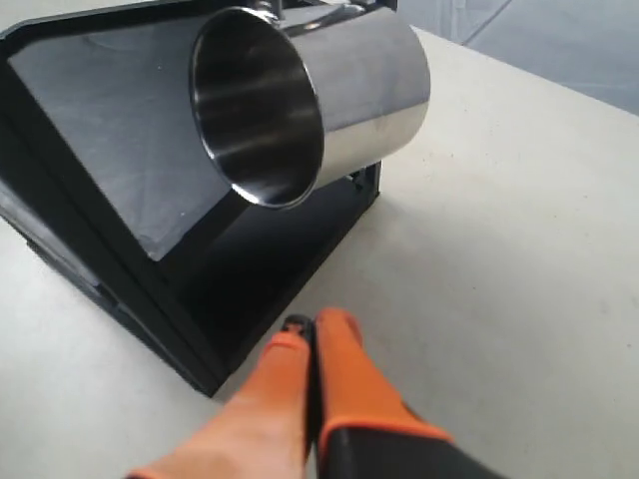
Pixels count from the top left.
In this image, is the surface at (343,389) over 10 centimetres away from the camera? Answer: no
How far is the surface at (294,202) to the surface at (389,236) (cm)? Answer: 24.8 centimetres
I need the actual distance from the surface at (255,461) to the surface at (195,369), not the on-screen one. [cm] Answer: 28.5 centimetres
Estimate, in the real 3D scene, the distance from the surface at (352,164) to the surface at (215,191). [cm] Answer: 7.9 centimetres
Is the surface at (255,461) more in the foreground than the surface at (352,164)? Answer: yes
What depth does the camera see the surface at (389,236) at (cm)? Answer: 45.1 centimetres
From this vantage point, how far off is the surface at (195,369) (cm)? Answer: 32.7 centimetres
